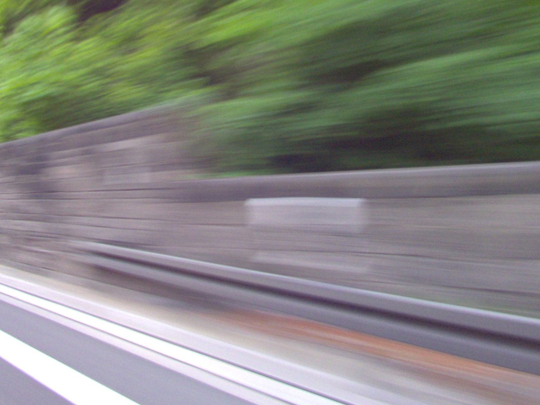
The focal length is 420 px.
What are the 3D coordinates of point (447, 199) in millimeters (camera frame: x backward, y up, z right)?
(-4035, 30, 1566)

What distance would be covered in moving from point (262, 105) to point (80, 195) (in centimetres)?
320

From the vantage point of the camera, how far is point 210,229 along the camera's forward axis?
15.9 feet

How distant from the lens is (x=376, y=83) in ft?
20.7

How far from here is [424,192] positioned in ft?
13.4

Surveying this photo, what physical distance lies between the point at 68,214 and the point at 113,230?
1.34 metres

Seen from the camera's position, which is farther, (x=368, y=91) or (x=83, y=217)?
(x=368, y=91)

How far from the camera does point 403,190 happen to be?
13.7 ft

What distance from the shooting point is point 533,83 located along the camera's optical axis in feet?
17.4

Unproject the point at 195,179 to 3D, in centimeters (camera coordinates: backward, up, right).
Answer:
(-498, 28, -90)

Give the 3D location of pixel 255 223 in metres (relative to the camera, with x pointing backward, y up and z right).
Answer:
(-4.67, -0.22, -0.17)

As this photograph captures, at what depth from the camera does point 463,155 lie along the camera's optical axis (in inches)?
285

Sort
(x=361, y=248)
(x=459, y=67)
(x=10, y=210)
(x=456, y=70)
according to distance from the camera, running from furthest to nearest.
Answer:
(x=10, y=210), (x=456, y=70), (x=459, y=67), (x=361, y=248)

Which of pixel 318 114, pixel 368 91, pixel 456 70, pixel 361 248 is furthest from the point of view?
pixel 368 91

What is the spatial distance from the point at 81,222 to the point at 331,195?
13.1 ft

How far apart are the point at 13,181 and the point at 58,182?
1.85 m

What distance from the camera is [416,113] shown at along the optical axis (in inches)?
238

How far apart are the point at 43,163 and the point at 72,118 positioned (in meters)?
4.16

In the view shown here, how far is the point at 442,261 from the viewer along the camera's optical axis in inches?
157

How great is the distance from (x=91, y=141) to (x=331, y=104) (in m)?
3.59

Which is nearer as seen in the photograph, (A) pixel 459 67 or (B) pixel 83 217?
(A) pixel 459 67

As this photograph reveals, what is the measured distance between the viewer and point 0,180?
8.12 metres

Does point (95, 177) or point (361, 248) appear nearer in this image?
point (361, 248)
